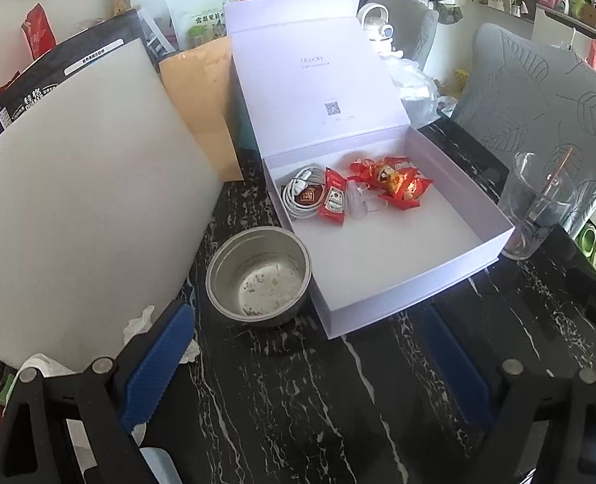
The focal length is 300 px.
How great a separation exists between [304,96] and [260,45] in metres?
0.12

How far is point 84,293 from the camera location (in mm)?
203

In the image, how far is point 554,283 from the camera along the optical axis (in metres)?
0.27

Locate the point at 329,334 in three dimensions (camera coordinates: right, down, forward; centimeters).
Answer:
(2.9, 8.9, 27.7)

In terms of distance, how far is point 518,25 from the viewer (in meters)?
1.25

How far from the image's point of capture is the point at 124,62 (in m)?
0.24

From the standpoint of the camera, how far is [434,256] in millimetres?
324

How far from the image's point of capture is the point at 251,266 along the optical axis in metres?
0.33

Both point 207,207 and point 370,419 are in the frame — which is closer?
point 370,419

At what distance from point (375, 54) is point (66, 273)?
0.50 m

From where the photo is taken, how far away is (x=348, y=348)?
0.27 metres

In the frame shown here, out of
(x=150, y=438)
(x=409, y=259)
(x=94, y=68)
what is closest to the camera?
(x=94, y=68)

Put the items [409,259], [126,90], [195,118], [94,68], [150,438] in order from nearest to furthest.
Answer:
[94,68] < [150,438] < [126,90] < [409,259] < [195,118]

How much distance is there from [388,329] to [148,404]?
24.8 cm

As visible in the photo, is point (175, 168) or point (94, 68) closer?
point (94, 68)

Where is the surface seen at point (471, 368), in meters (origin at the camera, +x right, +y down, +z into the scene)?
(0.048, 0.037, 0.069)

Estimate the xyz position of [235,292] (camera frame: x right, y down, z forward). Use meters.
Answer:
(-0.066, 0.054, 0.312)

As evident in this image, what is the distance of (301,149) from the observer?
0.38 meters

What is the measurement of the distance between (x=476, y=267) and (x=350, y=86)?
0.30 m

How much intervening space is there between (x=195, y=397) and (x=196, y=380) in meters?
0.02

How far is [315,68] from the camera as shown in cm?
38.6

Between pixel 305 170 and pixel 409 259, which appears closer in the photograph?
pixel 409 259

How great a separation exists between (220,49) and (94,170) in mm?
259
